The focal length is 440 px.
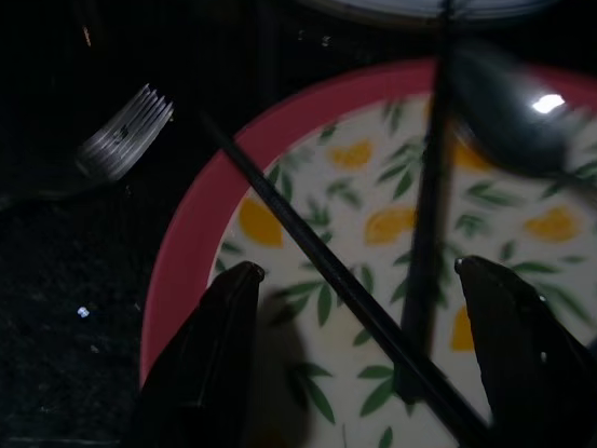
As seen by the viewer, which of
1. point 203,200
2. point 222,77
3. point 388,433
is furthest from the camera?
point 222,77

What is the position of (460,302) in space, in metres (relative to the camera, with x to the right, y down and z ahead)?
(0.045, 0.022, 0.122)

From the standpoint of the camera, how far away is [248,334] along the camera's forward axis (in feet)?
0.305

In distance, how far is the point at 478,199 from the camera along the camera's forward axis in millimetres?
145

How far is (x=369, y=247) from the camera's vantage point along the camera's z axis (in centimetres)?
13.3

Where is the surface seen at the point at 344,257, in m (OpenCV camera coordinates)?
(0.014, 0.010, 0.131)

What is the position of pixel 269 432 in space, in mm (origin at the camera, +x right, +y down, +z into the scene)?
(-7, 48, 102)

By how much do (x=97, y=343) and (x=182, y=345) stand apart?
0.175ft

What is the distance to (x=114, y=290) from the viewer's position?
13.1 centimetres

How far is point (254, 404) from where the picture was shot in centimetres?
10.5

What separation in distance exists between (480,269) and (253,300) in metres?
0.051

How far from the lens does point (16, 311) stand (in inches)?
4.94

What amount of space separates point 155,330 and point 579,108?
0.564ft

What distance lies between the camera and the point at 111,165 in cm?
16.4

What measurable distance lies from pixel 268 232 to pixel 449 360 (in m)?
0.062

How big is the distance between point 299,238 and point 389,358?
43 mm

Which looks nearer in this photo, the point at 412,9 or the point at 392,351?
the point at 392,351

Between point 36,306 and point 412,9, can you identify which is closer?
point 36,306

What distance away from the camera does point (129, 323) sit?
0.405ft

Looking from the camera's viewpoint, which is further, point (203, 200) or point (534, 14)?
point (534, 14)

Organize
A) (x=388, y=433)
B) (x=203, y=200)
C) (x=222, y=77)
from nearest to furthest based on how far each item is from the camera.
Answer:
1. (x=388, y=433)
2. (x=203, y=200)
3. (x=222, y=77)

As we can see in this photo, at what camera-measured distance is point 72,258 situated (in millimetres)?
139

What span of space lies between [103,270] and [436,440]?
104mm
